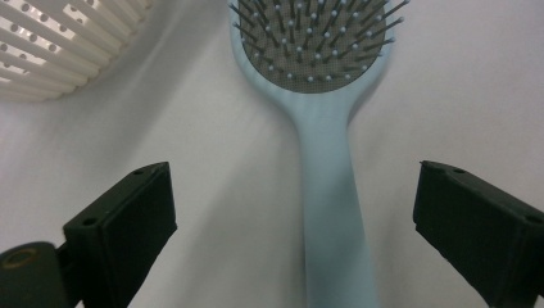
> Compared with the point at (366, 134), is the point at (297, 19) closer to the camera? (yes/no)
Yes
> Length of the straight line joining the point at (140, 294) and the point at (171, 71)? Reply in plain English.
In the real scene, the point at (140, 294) and the point at (171, 71) are separated by 0.118 m, point to point.
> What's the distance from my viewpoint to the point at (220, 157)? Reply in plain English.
From the viewpoint of this photo, the point at (220, 157) is 0.144 m away.
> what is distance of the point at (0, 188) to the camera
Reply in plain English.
The point at (0, 188) appears at a camera distance of 0.151 m.
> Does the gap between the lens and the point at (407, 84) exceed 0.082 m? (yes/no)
Yes
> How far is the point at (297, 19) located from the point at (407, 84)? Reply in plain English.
The point at (407, 84) lies at a distance from the point at (297, 19) of about 0.065 m.
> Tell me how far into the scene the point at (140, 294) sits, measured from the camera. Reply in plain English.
The distance from the camera to the point at (140, 294) is 0.143 m.
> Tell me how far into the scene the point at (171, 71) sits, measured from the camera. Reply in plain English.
Relative to the camera, the point at (171, 71) sits at a depth of 0.148 m.
